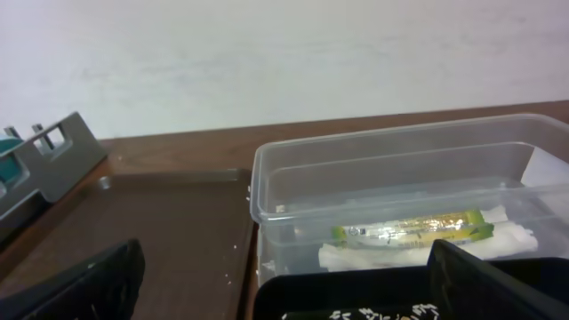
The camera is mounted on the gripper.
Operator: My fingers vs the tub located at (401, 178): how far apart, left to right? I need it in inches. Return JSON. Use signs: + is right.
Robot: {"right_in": 5.8}
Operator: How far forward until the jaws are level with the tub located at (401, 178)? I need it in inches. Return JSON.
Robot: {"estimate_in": 9.8}
